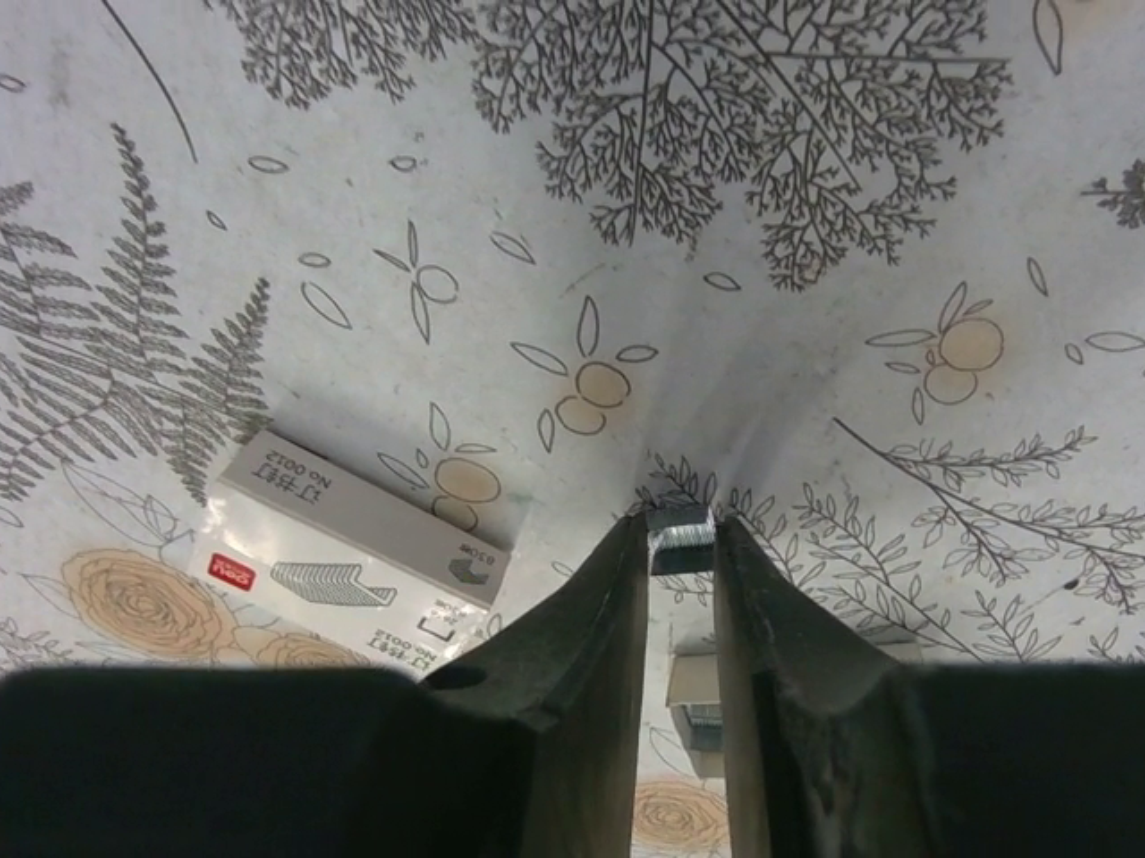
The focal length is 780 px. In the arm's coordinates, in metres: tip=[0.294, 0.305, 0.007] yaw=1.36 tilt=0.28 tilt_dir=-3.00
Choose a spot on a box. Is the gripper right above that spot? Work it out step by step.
Box: pixel (328, 553)
Where the gripper would land: (681, 530)
Offset right in the image ~ -0.065 m
Offset up in the image ~ 0.001 m
Image right, in the arm's axes = (cos(yaw), sin(yaw)) = (cos(1.36), sin(1.36)) = (0.209, 0.978)
Image up, in the arm's axes = (-sin(yaw), cos(yaw)) = (-0.978, 0.209)
Move = offset right * image right + offset up * image up = -0.065 * (0.209, 0.978) + 0.001 * (-0.978, 0.209) = (-0.015, -0.063) m
New position = tip + move = (0.294, 0.305) + (-0.015, -0.063) = (0.279, 0.242) m
Length of the move = sqrt((-0.015)**2 + (-0.063)**2) = 0.065 m
Lined up (within 0.02 m)? 0.065 >= 0.02, so no
